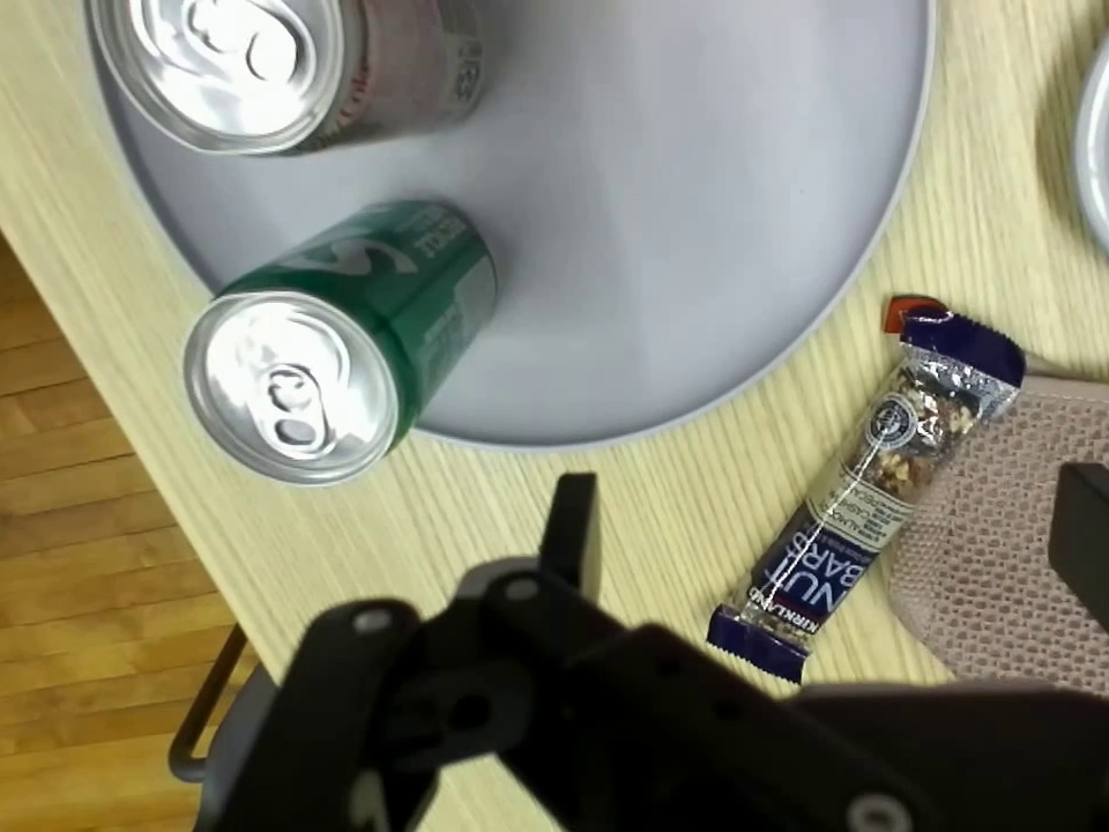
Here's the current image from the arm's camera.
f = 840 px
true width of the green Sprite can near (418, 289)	53 millimeters
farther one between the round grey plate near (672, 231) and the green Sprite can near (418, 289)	the round grey plate
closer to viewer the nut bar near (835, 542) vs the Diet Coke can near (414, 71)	the Diet Coke can
